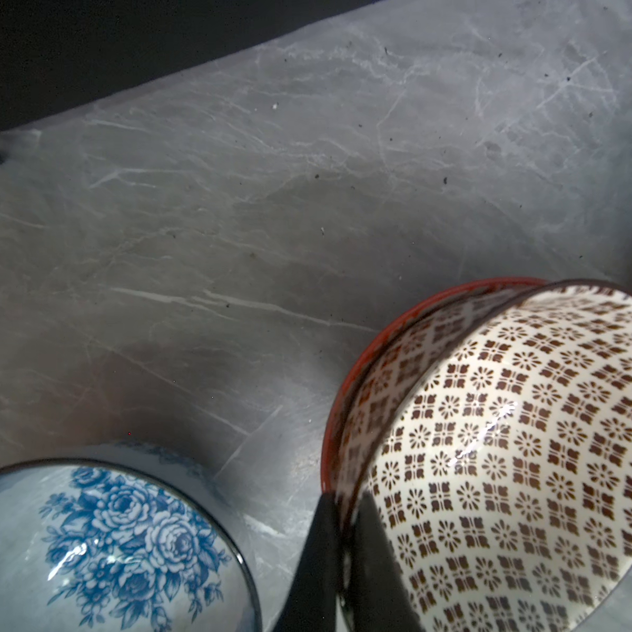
Should someone behind the camera, looking the same way, grab the orange-and-white diamond-print bowl at (519, 479) with their right or left hand if they want to reach across their body?
left
If something struck the blue-white floral bowl at (66, 543) on its left as seen in the photo, would the blue-white floral bowl at (66, 543) move toward the edge or the middle of the frame?
the middle
